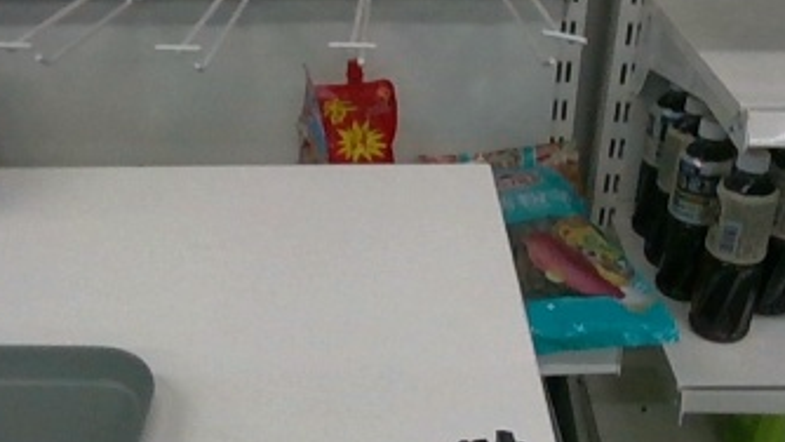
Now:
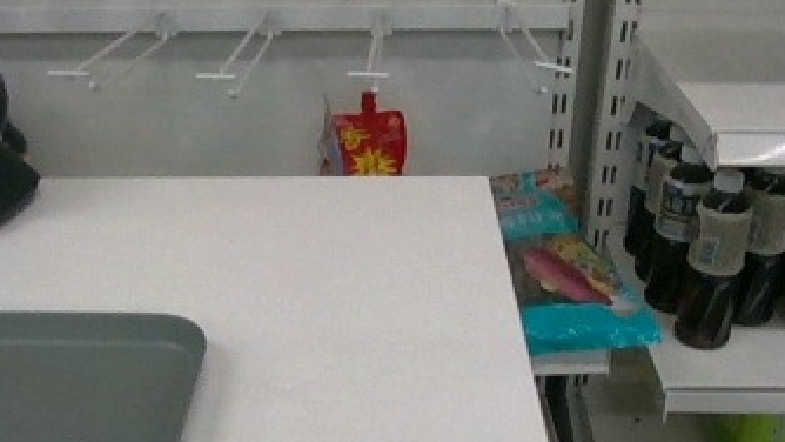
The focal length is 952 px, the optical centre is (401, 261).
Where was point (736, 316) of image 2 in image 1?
[757, 305]
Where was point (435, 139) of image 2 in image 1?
[428, 110]
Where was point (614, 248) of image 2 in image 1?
[621, 227]
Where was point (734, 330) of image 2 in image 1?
[754, 321]
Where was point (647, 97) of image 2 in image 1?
[661, 65]
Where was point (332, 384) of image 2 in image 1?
[306, 434]
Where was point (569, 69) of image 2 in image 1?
[578, 36]
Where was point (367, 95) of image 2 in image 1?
[353, 65]
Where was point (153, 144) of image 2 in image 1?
[120, 117]
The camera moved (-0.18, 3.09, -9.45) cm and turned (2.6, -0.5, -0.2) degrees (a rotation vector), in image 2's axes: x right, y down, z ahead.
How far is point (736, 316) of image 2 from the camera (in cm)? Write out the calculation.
Same point in image 1: (757, 305)
Lens distortion: small
Without the rotation = (757, 305) rotated by (-2.6, 0.5, 0.2) degrees = (767, 350)
Shift in y = 350 - 316 = 34 px
Pixels from centre = 350 - 261 = 89 px
Depth = (focal length * move down - pixels from centre * move ahead) / shift = (952 * 3.09 - 89 * (-9.45)) / 34 = (2941.68 - (-841.05)) / 34 = 3782.73 / 34 = 111.3 cm
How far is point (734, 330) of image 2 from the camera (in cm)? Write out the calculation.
Same point in image 1: (754, 321)
Lens distortion: small
Without the rotation = (754, 321) rotated by (-2.6, 0.5, 0.2) degrees = (765, 366)
Shift in y = 366 - 330 = 36 px
Pixels from centre = 366 - 261 = 105 px
Depth = (focal length * move down - pixels from centre * move ahead) / shift = (952 * 3.09 - 105 * (-9.45)) / 36 = (2941.68 - (-992.25)) / 36 = 3933.93 / 36 = 109.3 cm
